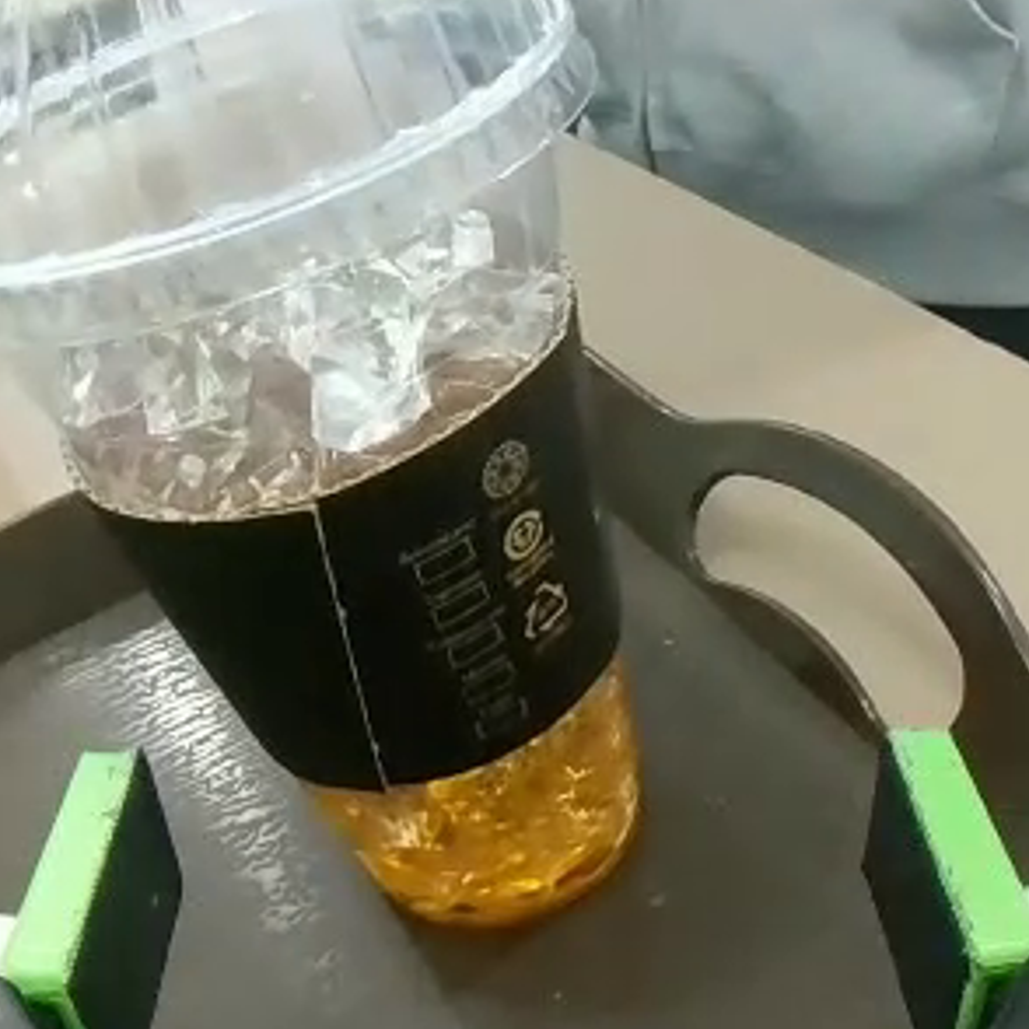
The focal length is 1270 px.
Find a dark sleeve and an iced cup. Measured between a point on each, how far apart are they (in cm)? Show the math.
Dark sleeve: pixel (411, 596), depth ≈ 15.9 cm
Iced cup: pixel (355, 386), depth ≈ 14.2 cm
Difference in the image plane ≈ 2.7 cm
Depth difference = 15.9 − 14.2 = 1.7 cm
Straight-line distance = √(difference in the image plane² + depth difference²) = √(2.7² + 1.7²) = 3.2 cm
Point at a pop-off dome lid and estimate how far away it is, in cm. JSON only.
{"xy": [236, 33], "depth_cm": 12.4}
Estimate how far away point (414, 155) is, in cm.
12.9
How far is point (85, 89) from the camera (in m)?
0.12
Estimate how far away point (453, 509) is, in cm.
15.6
